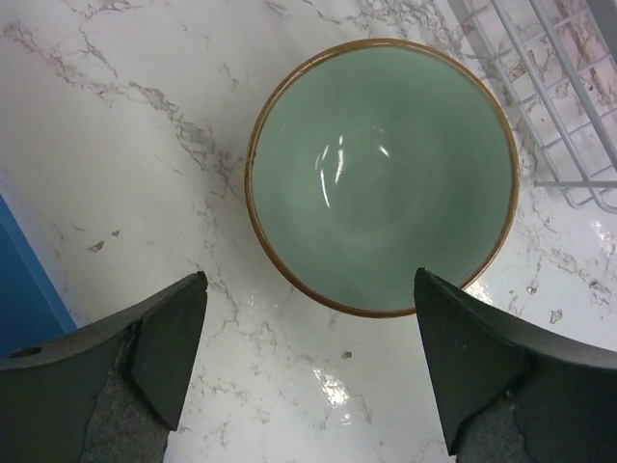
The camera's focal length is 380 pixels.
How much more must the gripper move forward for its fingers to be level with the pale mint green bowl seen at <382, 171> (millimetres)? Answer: Something like 79 millimetres.
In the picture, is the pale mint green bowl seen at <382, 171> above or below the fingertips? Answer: In the picture, the pale mint green bowl seen at <382, 171> is above the fingertips.
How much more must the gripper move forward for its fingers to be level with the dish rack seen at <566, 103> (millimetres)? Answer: Something like 143 millimetres.
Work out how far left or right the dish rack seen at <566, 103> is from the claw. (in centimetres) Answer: Something like 16.9 centimetres to the right.
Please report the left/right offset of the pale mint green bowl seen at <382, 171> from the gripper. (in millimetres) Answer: Probably 40 millimetres to the right.
